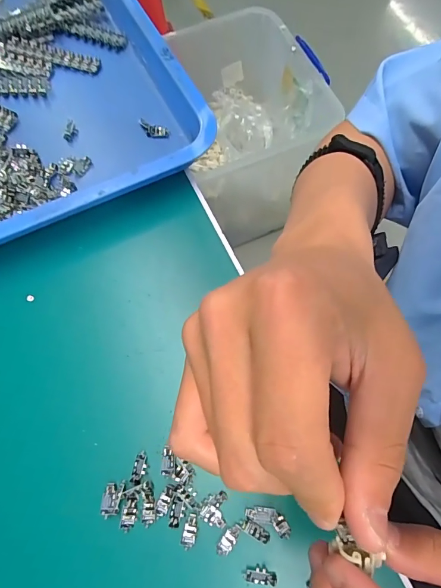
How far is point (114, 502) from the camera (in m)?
0.289
